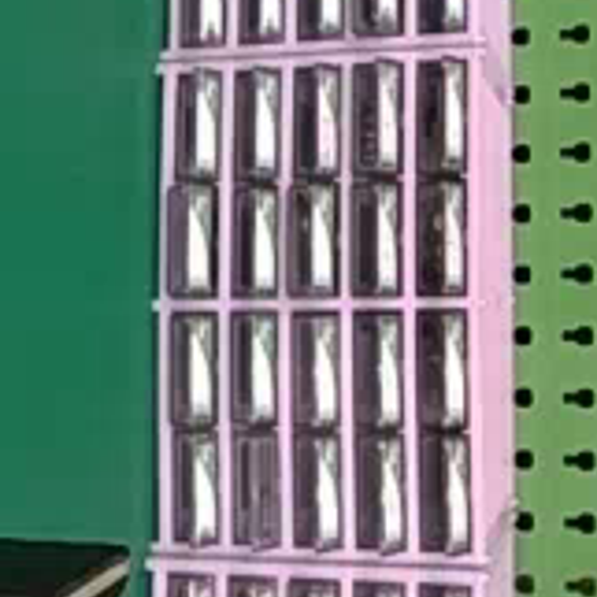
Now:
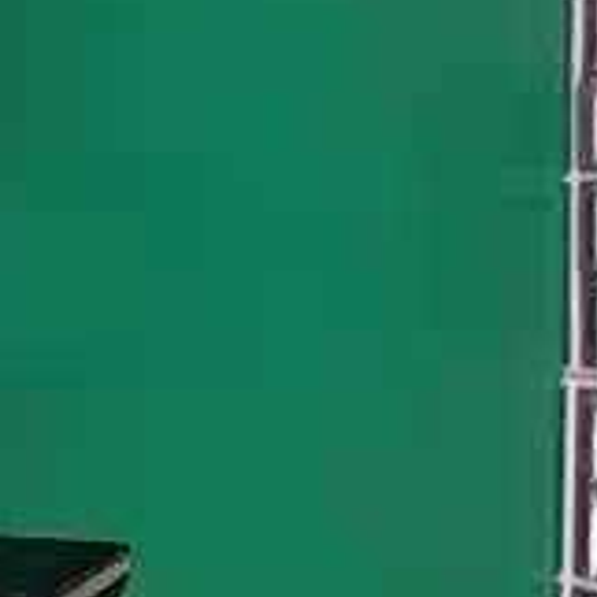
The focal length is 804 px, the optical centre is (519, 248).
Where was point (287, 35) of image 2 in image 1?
out of view
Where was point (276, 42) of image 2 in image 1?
out of view
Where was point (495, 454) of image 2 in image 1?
out of view
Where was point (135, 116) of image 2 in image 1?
out of view
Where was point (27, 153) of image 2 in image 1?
out of view
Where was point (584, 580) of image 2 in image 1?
out of view
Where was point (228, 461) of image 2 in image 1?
out of view
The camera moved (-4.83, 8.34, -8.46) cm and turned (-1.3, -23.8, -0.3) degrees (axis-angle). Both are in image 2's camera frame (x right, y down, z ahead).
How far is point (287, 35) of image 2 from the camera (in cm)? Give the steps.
Same point in image 1: out of view, so can't triangulate
Depth by eye ≈ 41.4 cm
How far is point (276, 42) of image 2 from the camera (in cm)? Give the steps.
Same point in image 1: out of view, so can't triangulate
Depth by eye ≈ 40.7 cm
